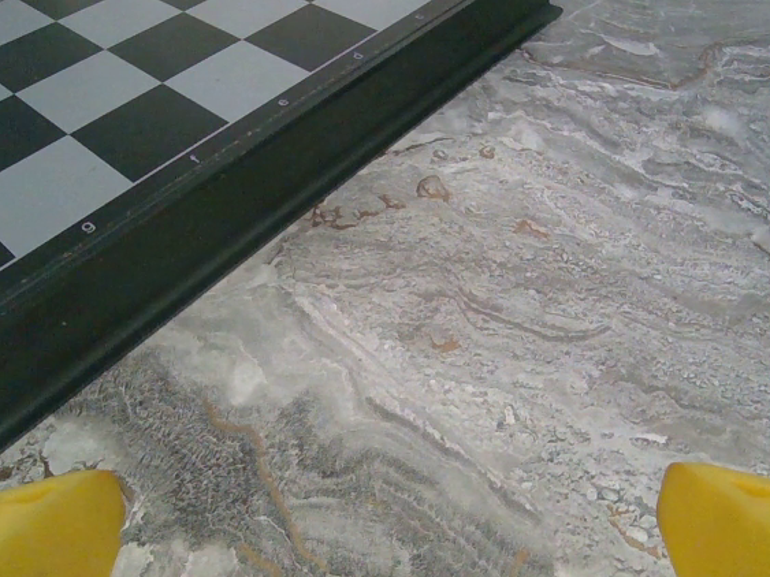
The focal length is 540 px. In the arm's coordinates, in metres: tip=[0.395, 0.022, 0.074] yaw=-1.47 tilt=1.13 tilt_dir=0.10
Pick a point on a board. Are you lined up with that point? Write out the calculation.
Board: pixel (99, 118)
Spot straight below the gripper: (388, 573)
Error right in the image ~ -0.102 m
Error up in the image ~ 0.138 m
Image right, in the arm's axes = (cos(yaw), sin(yaw)) = (cos(-1.47), sin(-1.47)) = (0.101, -0.995)
Image up, in the arm's axes = (-sin(yaw), cos(yaw)) = (0.995, 0.101)
Move = error right * image right + error up * image up = -0.102 * (0.101, -0.995) + 0.138 * (0.995, 0.101) = (0.127, 0.115) m
Target = tip + move = (0.395, 0.022) + (0.127, 0.115) = (0.522, 0.137) m
Length of the move = sqrt(0.127**2 + 0.115**2) = 0.171 m
Lined up (within 0.02 m)? 0.171 >= 0.02, so no
